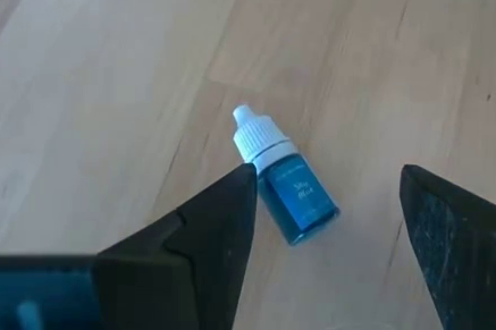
approach-axis distance from the fingertips to the white cap @ <265, 144> = 0.4in
tool-frame up/down offset to the white cap @ <265, 144> = up by 0.4in
the white cap @ <265, 144> offset left or right of the fingertips = left by 0.8in
gripper lateral delta to the larger blue-labelled bottle @ <294, 195> = left by 0.5in
